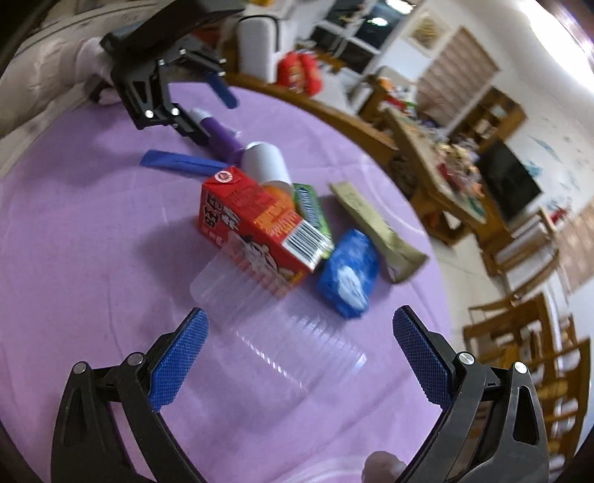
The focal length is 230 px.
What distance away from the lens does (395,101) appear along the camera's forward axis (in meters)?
2.314

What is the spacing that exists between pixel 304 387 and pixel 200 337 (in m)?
0.073

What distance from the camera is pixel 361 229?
21.9 centimetres

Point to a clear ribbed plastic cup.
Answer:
(281,334)

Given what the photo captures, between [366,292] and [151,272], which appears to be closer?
[151,272]

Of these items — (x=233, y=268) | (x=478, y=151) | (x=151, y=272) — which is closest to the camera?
(x=151, y=272)

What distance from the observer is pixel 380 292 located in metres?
0.188

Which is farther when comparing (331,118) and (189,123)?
(331,118)

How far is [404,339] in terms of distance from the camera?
0.092 m

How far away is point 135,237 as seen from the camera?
0.424 feet

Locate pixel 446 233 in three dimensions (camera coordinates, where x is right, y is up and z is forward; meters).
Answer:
(1.299, 0.131, 1.718)

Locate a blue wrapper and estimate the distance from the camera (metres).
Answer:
[349,275], 0.172 metres

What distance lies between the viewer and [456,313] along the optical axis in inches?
55.04

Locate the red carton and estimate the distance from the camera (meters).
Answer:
(256, 222), 0.126 meters

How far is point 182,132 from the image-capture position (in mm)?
172

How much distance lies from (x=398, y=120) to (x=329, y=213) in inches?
83.69

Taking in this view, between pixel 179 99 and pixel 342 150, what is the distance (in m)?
0.233

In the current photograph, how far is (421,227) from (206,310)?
0.885 ft

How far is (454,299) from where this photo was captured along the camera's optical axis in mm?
1469

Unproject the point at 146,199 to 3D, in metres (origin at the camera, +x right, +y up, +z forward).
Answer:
(-0.116, 0.037, 0.146)
